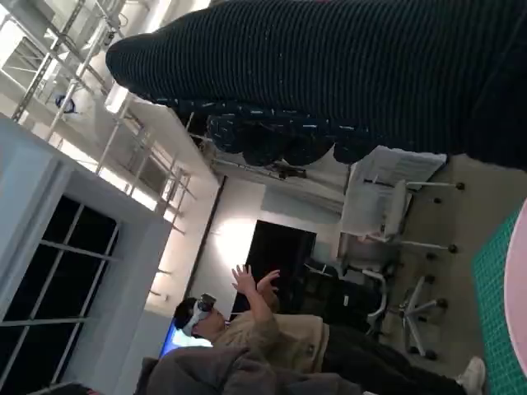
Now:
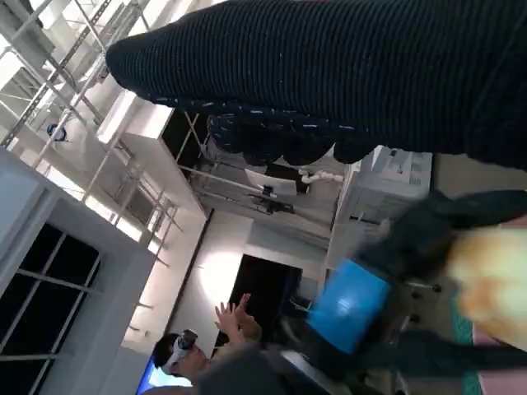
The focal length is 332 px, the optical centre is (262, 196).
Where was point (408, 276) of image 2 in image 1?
moved
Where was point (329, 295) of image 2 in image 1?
moved
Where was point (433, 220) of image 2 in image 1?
moved
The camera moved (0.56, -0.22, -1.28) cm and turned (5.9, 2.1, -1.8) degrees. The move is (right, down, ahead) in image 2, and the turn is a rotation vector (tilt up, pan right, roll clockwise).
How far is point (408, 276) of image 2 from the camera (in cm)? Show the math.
In image 1: it moved, so can't triangulate
Depth by eye ~ 16.0 cm
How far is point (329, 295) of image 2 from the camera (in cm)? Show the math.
In image 1: it moved, so can't triangulate
Depth by eye ~ 16.5 cm
